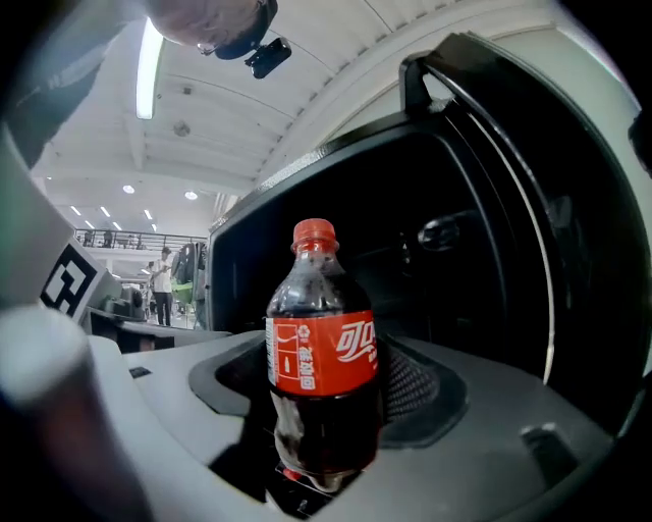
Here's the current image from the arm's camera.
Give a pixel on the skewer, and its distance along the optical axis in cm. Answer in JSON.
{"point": null, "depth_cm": null}
